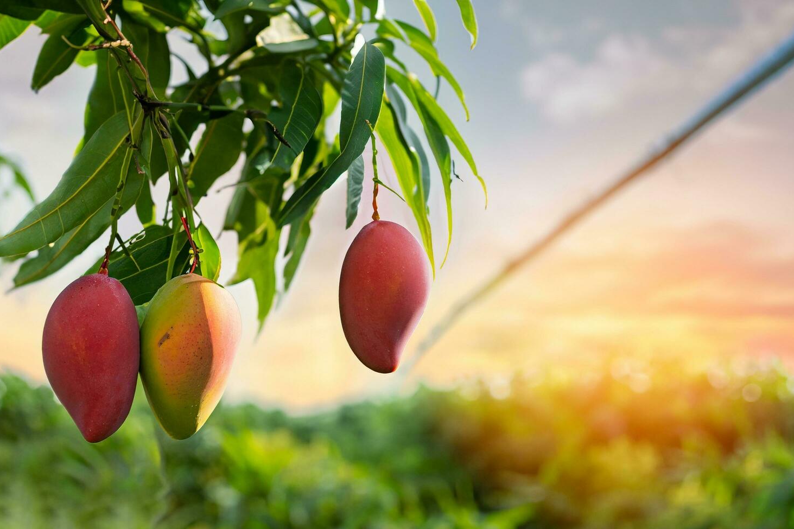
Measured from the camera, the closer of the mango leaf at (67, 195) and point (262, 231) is the mango leaf at (67, 195).
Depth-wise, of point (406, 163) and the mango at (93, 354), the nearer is the mango at (93, 354).
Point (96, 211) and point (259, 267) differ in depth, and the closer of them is point (96, 211).
